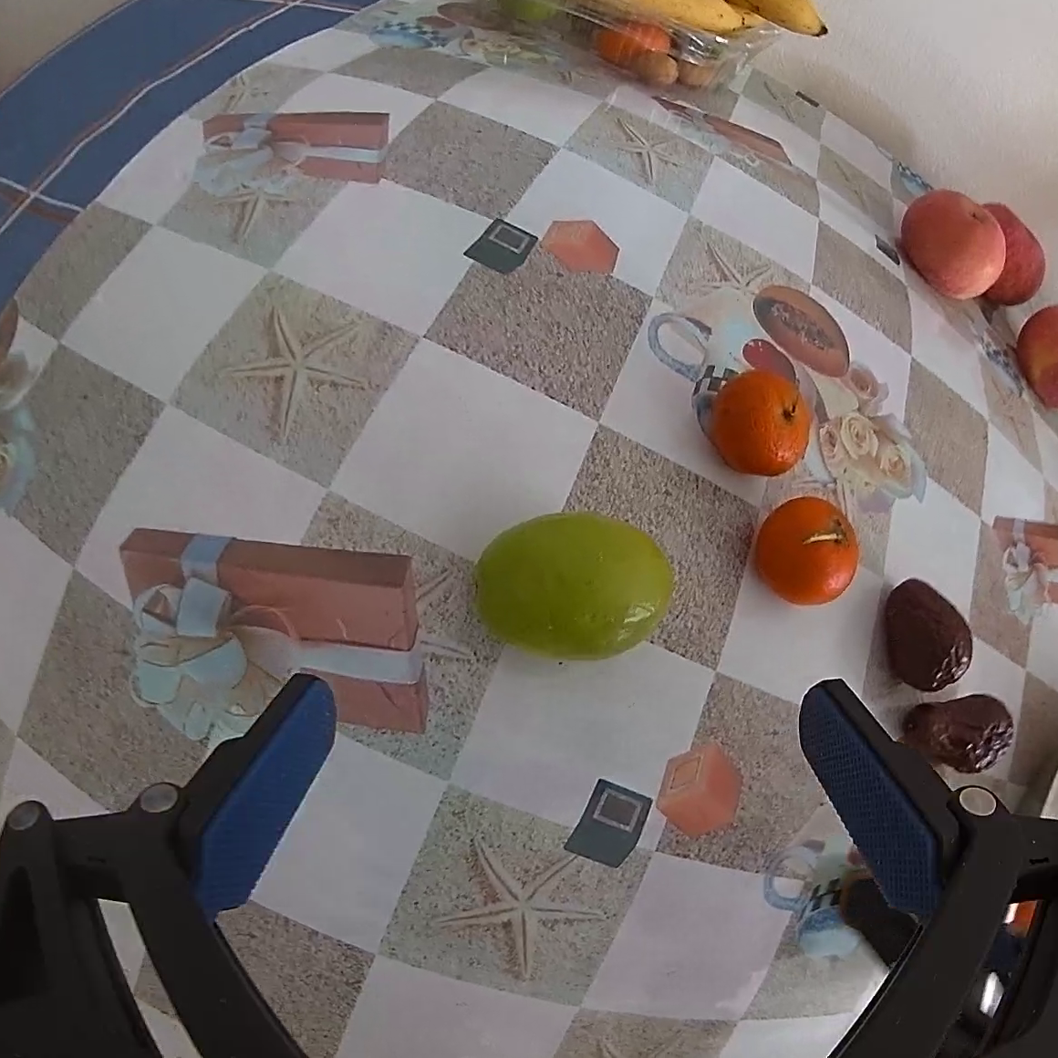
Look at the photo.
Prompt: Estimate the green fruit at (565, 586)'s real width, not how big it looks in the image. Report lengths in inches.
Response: 2.0

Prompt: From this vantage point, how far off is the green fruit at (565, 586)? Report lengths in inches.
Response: 5.2

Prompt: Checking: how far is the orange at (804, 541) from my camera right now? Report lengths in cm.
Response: 16.2

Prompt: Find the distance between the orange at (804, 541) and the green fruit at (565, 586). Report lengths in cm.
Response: 8.0

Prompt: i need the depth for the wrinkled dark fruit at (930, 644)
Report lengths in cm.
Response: 17.0

